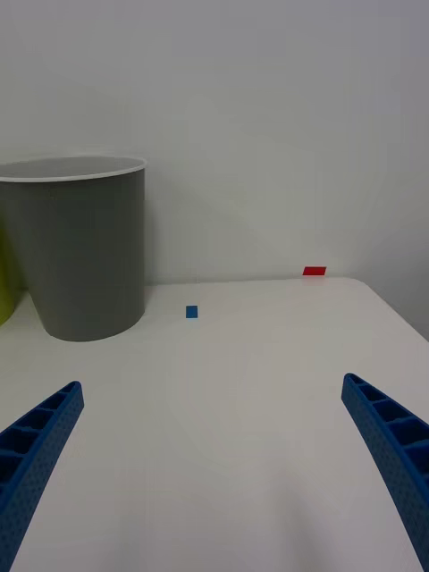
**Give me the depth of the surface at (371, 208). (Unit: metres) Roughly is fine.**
0.63

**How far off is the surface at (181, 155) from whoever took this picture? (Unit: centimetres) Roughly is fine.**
56

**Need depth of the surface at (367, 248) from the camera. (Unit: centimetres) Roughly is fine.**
67

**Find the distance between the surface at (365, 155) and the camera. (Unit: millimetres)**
583

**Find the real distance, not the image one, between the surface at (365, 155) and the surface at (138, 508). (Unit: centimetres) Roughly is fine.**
59

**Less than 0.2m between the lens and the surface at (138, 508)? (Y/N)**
N

